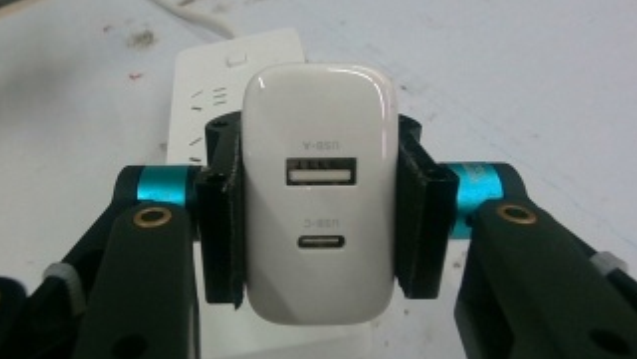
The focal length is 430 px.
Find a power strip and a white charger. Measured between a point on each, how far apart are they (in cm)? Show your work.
Power strip: at (251, 348), depth ≈ 16.0 cm
White charger: at (319, 108), depth ≈ 9.2 cm
Gap across the image ≈ 8.1 cm
Depth gap = 16.0 − 9.2 = 6.8 cm
Total distance = √(gap across the image² + depth gap²) = √(8.1² + 6.8²) = 10.6 cm
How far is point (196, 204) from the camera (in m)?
0.09
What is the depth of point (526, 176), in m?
0.22
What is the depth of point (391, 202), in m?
0.09
